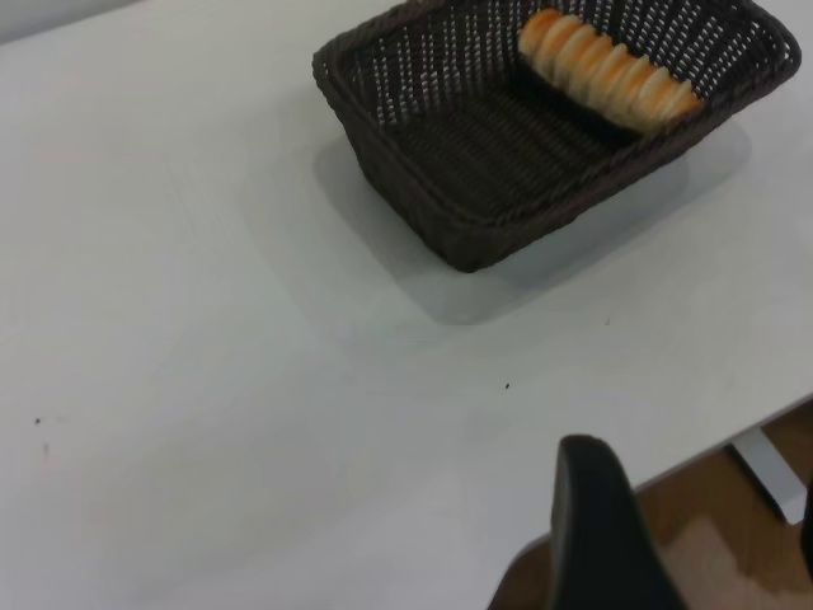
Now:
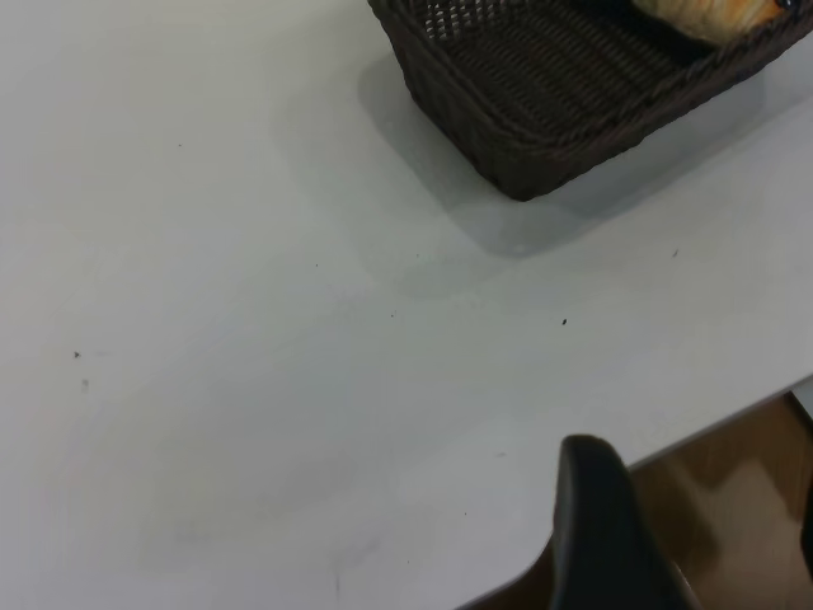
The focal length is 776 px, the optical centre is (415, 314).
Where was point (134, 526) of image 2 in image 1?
[89, 592]
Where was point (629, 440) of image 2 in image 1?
hidden
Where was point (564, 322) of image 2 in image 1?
[507, 386]
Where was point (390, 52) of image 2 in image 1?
[343, 135]
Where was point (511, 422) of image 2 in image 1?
[457, 483]
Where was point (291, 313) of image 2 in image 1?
[247, 379]
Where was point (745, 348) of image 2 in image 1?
[672, 410]
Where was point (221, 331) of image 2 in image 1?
[179, 397]
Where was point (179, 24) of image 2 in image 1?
[143, 106]
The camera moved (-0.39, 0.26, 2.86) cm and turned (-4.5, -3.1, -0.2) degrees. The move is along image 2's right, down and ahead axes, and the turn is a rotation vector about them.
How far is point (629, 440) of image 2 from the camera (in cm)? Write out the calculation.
Same point in image 1: hidden, so can't triangulate
Depth by eye ~ 43.6 cm
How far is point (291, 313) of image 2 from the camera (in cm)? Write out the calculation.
Same point in image 1: (247, 379)
Lens distortion: small
With the camera's turn undone = (247, 379) rotated by (4.5, 3.1, 0.2) degrees = (291, 317)
Parallax in y = 317 - 313 = 4 px, too small to triangulate
Depth by eye ~ 48.0 cm
